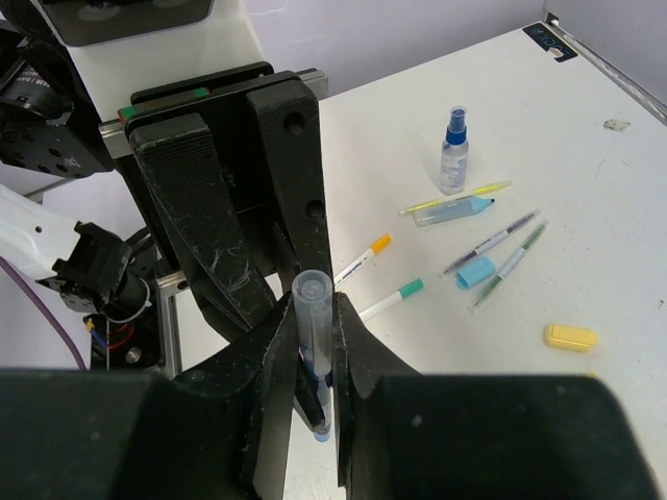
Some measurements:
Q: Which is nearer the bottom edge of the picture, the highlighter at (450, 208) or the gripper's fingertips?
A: The gripper's fingertips are nearer the bottom of the picture than the highlighter at (450, 208).
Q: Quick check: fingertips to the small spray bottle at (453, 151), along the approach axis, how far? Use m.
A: 0.322 meters along the approach axis.
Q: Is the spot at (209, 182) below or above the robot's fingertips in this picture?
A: The spot at (209, 182) appears above the robot's fingertips in the picture.
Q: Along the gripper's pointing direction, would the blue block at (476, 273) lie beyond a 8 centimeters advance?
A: Yes.
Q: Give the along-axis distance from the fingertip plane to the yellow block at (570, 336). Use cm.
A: Something like 11.7 centimeters.
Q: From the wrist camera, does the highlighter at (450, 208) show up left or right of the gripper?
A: Going by the photo, right.
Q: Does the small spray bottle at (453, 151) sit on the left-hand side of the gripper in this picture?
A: No.
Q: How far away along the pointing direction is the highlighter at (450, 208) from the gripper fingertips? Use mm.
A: Looks like 299 millimeters.
